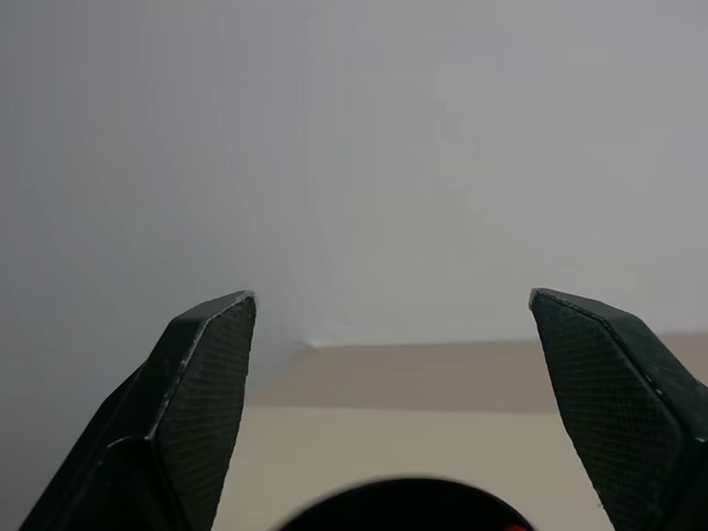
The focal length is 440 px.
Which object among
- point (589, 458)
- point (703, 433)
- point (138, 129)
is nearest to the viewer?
point (703, 433)

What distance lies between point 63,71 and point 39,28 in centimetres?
8.9

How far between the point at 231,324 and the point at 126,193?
2.542 feet

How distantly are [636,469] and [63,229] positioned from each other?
94.3cm

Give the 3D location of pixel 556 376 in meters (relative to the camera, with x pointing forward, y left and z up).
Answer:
(0.092, -0.044, -0.023)

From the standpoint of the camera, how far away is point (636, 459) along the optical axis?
0.212 feet

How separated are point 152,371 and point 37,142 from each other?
94.3cm

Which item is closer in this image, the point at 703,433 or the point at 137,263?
the point at 703,433

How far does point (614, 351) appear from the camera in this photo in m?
0.07

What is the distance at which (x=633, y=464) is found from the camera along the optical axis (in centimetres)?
6.5

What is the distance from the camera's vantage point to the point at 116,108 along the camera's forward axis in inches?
29.30

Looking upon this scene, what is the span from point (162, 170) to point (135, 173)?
0.05m

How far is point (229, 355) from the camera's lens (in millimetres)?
84

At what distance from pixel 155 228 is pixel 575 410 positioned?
77.2 centimetres

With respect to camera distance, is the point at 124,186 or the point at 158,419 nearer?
the point at 158,419

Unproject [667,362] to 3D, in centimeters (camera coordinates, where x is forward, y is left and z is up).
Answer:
(6.4, -4.7, -1.4)

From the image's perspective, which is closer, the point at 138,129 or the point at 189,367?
the point at 189,367

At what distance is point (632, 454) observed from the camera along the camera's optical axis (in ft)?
0.21

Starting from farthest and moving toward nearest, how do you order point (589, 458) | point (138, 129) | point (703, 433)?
1. point (138, 129)
2. point (589, 458)
3. point (703, 433)

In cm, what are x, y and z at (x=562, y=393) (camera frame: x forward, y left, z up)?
(9.0, -4.4, -2.6)

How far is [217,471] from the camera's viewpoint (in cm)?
7.6

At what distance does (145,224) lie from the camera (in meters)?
0.75

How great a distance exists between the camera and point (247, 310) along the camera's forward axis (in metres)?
0.10
